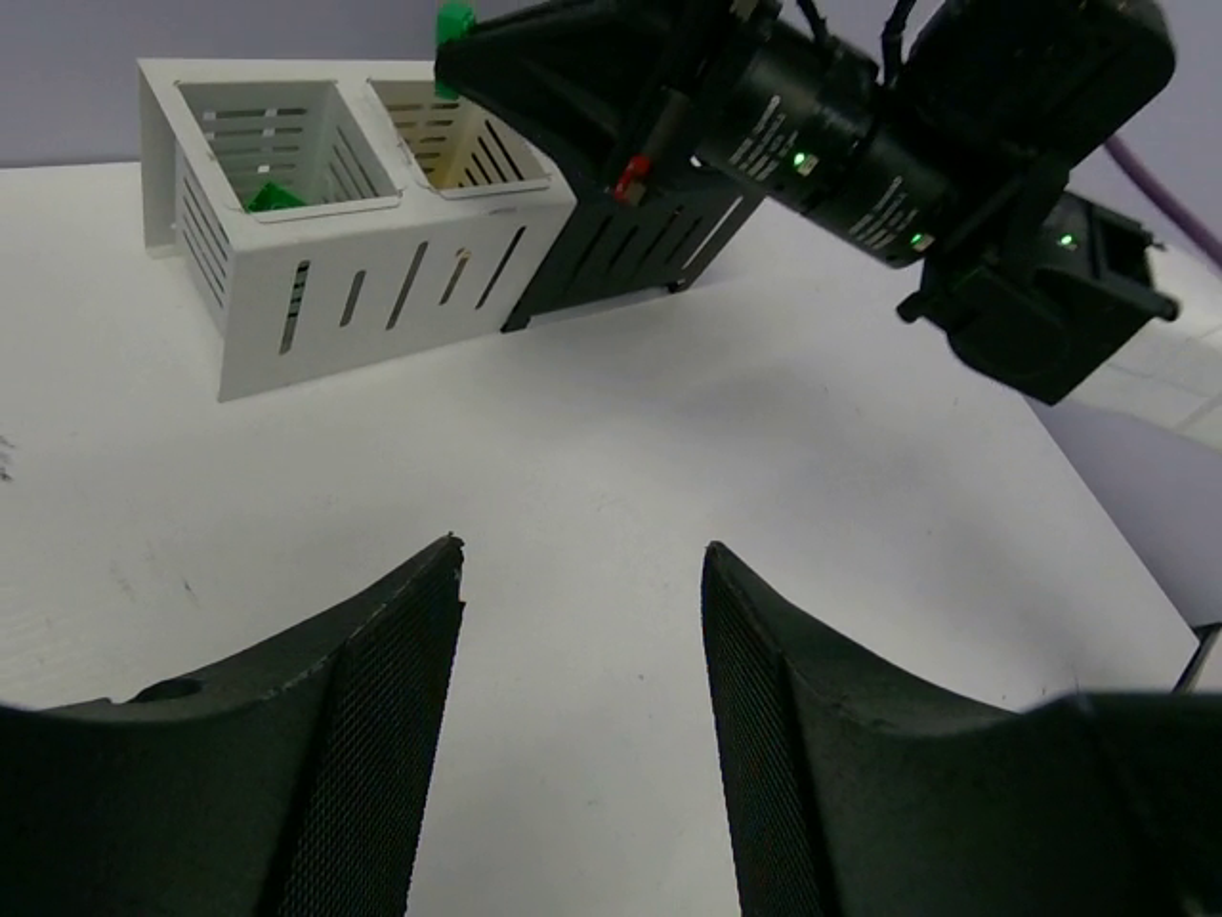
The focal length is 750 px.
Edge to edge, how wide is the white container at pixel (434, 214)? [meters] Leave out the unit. 0.161
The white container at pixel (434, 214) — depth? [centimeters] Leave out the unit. 36.6
